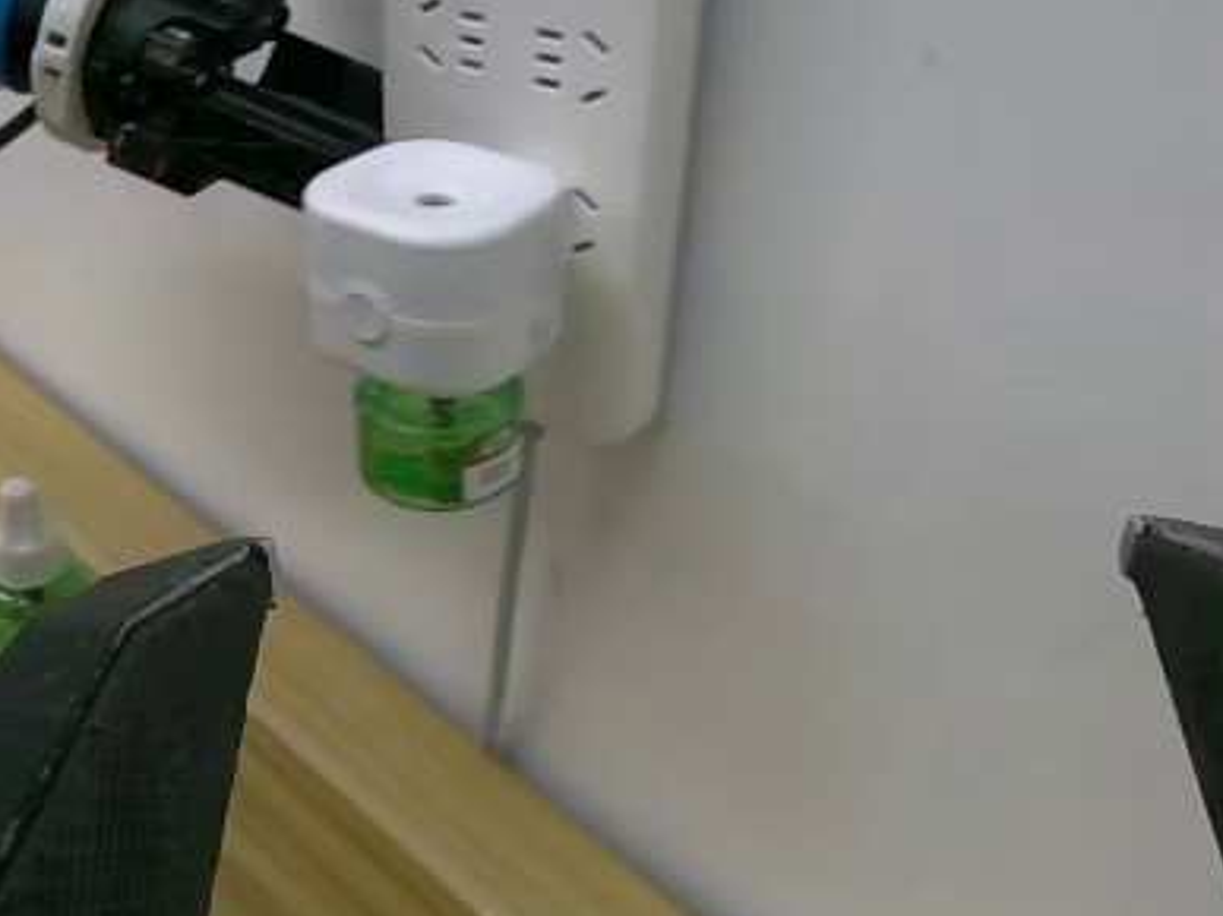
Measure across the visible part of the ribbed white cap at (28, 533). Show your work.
Actual size ≈ 4.2 cm
Opposite edges: (28, 481), (28, 589)
Size in the image = 589 - 481 = 108 px
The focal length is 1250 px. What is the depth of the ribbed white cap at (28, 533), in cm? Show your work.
Distance = focal length · actual size / size in the image = 1250 · 4.2 / 108 = 48.6 cm
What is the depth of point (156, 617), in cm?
8.1
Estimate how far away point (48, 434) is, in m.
0.63
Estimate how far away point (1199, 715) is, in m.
0.09
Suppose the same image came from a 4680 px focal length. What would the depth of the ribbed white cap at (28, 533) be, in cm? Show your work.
Distance = focal length · actual size / size in the image = 4680 · 4.2 / 108 = 182.0 cm
